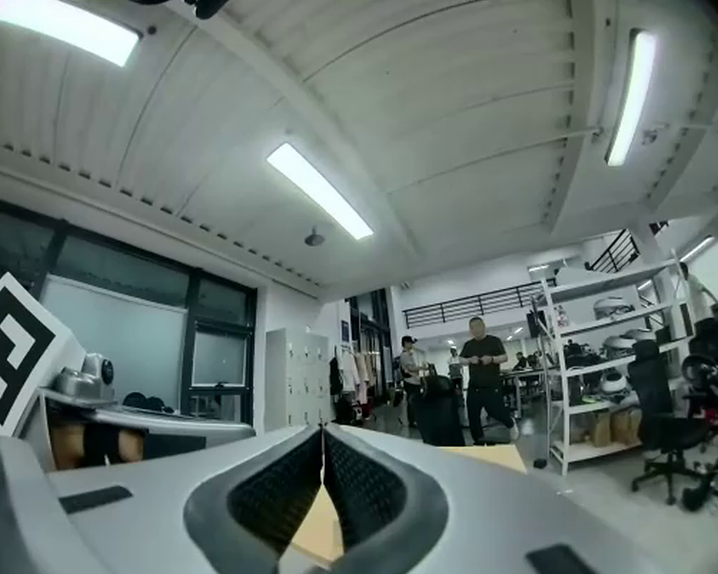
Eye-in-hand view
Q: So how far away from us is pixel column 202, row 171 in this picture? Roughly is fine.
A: approx. 148 centimetres
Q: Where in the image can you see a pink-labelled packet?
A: can't see any pink-labelled packet
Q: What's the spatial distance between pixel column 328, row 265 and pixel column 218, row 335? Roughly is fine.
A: approx. 186 centimetres
